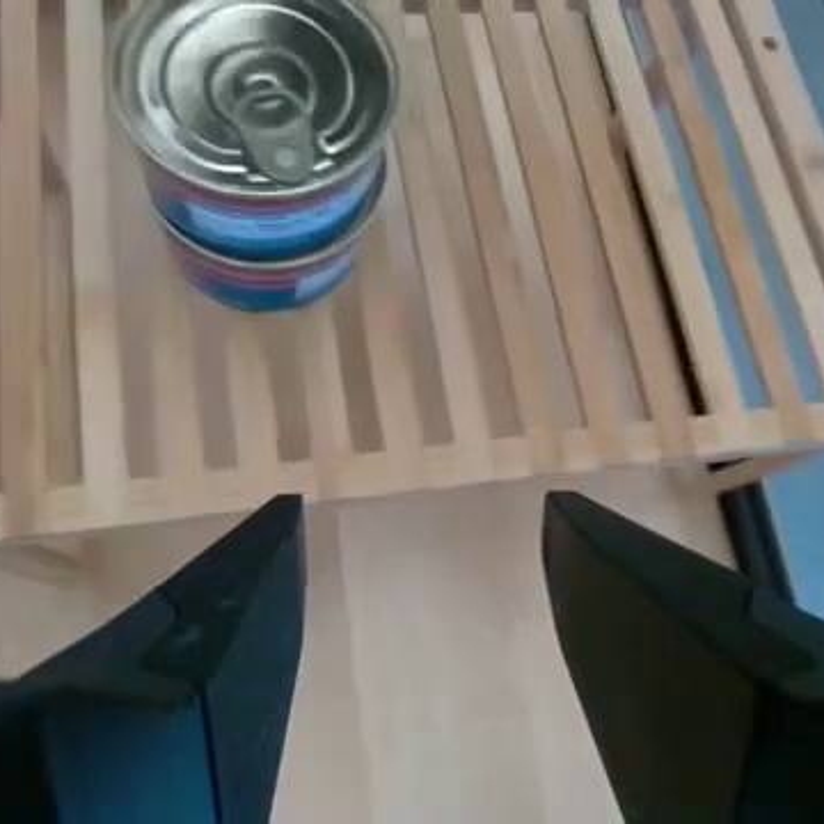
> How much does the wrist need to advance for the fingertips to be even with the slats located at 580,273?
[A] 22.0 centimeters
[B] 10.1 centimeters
A
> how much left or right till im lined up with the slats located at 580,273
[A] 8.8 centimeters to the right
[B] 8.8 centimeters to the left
A
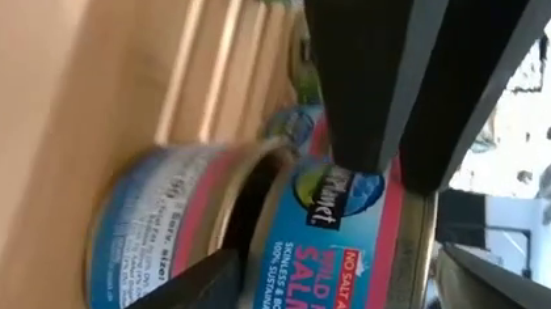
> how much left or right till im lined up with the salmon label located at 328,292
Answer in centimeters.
0.2 centimeters to the left
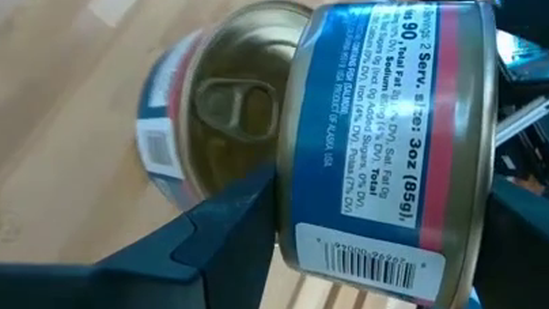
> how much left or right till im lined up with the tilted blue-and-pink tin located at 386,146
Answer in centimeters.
0.4 centimeters to the right
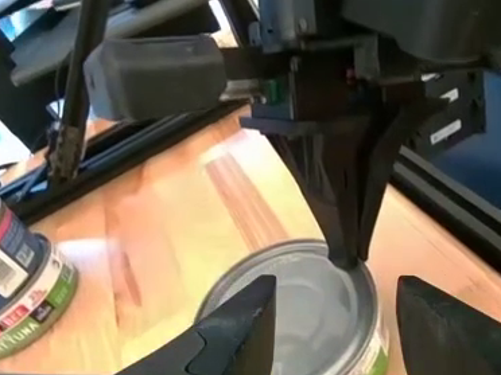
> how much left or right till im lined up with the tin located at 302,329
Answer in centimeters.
0.9 centimeters to the left
